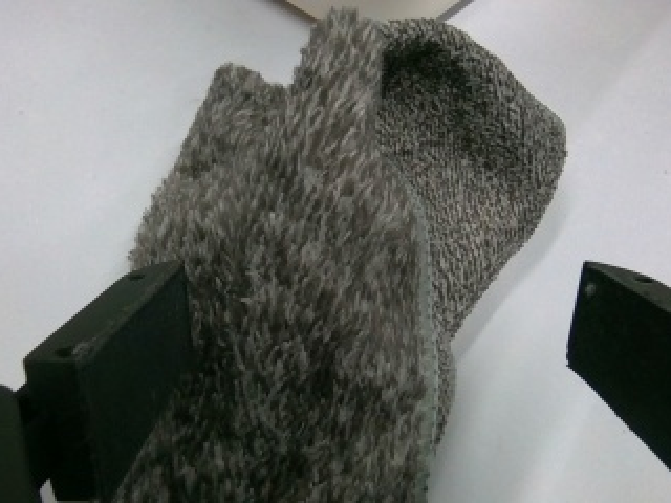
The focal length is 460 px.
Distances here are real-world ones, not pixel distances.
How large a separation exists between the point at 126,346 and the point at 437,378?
0.250 feet

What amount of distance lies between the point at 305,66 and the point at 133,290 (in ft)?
0.232

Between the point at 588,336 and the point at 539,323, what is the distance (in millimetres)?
92

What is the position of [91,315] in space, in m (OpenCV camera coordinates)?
(-0.038, 0.010, 0.071)

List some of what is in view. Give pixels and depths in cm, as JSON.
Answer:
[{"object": "fuzzy grey cloth", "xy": [347, 242], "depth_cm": 10.4}]

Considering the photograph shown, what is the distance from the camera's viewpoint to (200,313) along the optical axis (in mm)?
100

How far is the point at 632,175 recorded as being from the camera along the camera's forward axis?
0.666 ft

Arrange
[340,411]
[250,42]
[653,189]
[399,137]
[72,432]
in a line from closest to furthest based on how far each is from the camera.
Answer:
1. [72,432]
2. [340,411]
3. [399,137]
4. [653,189]
5. [250,42]

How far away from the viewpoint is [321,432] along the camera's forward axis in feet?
0.318

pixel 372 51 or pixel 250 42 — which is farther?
pixel 250 42

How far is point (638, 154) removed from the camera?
0.690 feet

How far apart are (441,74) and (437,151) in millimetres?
28

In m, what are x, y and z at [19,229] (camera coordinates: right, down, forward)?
(-0.112, -0.008, 0.161)

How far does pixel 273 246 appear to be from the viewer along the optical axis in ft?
0.323

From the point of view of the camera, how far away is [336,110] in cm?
10.7

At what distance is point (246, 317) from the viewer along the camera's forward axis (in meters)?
0.097

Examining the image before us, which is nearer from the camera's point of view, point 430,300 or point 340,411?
point 340,411

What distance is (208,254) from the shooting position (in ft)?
0.339
